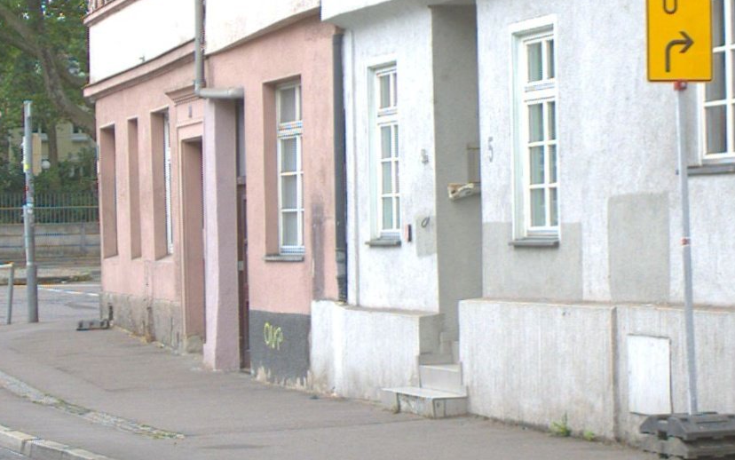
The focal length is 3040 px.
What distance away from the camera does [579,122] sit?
23077 mm

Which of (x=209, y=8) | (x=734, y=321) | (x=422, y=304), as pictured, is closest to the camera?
(x=734, y=321)

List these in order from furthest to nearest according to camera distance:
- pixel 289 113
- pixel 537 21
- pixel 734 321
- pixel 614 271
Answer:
pixel 289 113 > pixel 537 21 > pixel 614 271 > pixel 734 321

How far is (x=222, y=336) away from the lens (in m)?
36.1

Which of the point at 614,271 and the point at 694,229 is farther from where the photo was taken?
the point at 614,271

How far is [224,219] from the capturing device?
3613 cm

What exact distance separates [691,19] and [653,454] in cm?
369

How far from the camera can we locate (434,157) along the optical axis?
26.8m

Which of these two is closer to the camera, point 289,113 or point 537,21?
point 537,21

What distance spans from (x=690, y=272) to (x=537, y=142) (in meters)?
3.65

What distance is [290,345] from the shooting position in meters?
31.8

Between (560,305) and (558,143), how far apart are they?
131 centimetres

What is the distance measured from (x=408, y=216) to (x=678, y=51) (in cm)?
1011

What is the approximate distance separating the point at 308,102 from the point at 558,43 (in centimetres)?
858

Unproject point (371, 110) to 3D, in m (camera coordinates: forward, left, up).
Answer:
(28.71, -0.04, 1.12)

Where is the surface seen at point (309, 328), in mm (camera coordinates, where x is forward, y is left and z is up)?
(30983, 588, -995)

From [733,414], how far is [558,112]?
16.4ft

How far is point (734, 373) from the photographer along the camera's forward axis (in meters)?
19.2

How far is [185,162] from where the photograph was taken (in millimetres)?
38740

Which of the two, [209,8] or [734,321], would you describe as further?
[209,8]

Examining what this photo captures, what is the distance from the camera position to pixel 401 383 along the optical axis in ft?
89.4

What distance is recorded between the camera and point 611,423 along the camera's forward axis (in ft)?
70.1

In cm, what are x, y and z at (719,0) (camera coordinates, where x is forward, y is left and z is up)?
(1818, -208, 135)
